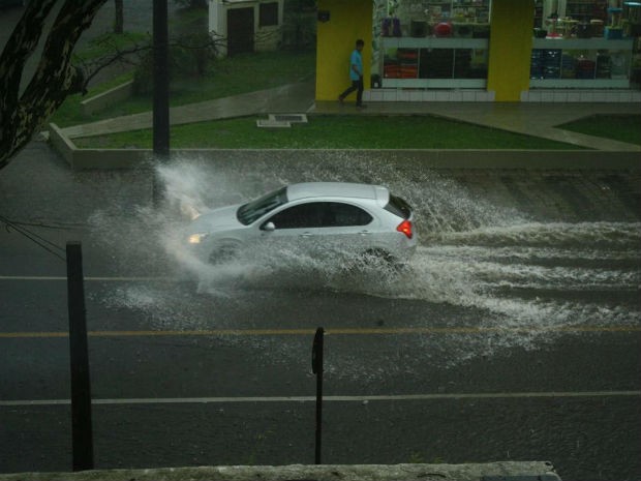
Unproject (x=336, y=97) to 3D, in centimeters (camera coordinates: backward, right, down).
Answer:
(-2755, 43, -385)

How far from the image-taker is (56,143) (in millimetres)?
23484

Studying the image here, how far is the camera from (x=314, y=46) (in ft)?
117

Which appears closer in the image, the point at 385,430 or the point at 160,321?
the point at 385,430

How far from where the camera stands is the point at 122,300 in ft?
47.3

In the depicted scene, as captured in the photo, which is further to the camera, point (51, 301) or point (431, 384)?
point (51, 301)

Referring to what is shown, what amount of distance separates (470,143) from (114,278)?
10.6 metres

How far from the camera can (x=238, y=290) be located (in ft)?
48.9

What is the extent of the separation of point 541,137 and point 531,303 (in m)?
10.3

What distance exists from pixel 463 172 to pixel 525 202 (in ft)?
7.65

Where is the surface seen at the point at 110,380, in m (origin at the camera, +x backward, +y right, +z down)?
(-11.78, -2.43, 1.61)

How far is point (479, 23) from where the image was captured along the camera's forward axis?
27625mm

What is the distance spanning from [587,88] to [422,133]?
6.73 meters

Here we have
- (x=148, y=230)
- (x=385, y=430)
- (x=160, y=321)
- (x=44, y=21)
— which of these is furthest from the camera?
(x=148, y=230)

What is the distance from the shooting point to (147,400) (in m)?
11.2

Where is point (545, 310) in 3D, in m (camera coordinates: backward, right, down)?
(-14.15, 3.12, 0.97)

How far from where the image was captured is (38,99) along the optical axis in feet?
21.6

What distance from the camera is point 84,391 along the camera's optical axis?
844 cm

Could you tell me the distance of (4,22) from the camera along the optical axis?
37.5 meters

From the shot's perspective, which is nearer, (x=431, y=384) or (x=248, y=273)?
(x=431, y=384)

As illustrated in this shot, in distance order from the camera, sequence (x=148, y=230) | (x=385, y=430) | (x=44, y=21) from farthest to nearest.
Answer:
(x=148, y=230)
(x=385, y=430)
(x=44, y=21)

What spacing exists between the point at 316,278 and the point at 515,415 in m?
4.81

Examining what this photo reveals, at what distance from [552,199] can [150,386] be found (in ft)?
36.2
